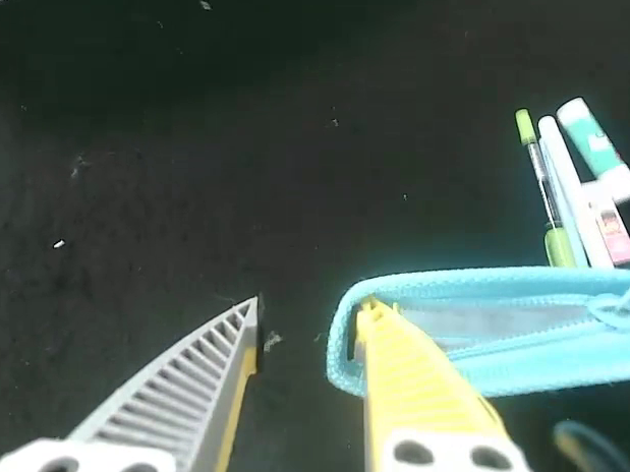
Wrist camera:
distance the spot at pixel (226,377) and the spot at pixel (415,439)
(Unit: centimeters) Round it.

5 cm.

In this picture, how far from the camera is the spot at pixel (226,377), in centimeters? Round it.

10 cm.

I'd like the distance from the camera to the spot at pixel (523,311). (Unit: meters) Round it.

0.15 m.

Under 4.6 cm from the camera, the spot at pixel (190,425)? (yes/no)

No.

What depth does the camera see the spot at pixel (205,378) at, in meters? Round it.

0.10 m.

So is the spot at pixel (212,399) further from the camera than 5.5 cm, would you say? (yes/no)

Yes.

